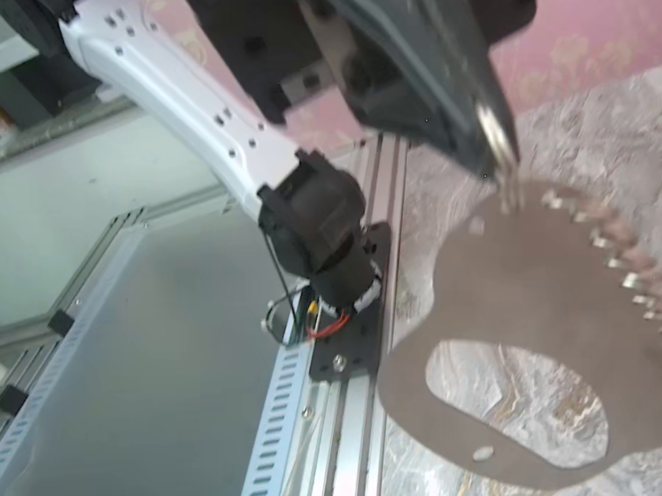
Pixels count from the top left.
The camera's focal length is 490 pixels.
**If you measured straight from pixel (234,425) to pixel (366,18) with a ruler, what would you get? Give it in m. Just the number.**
0.444

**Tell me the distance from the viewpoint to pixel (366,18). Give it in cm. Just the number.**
10.9

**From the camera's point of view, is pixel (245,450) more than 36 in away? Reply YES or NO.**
NO

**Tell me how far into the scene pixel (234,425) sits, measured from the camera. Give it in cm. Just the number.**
48.9

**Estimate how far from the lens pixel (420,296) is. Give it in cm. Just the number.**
48.1

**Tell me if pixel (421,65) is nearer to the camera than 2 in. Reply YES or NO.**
NO

